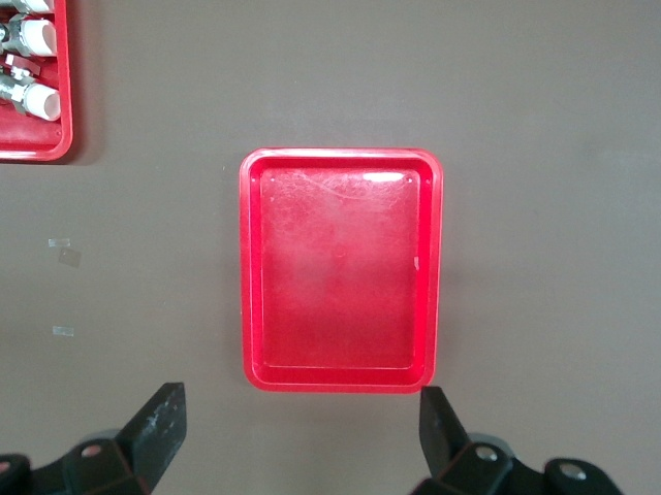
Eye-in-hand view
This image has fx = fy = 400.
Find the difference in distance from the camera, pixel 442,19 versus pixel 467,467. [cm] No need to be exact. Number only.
42
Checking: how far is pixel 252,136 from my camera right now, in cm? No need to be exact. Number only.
54
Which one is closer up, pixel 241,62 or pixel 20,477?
pixel 20,477
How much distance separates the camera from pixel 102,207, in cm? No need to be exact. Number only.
56
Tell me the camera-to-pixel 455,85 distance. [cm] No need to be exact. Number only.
53
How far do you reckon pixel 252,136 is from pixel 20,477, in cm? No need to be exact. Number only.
49
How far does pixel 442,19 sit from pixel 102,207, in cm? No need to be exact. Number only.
53
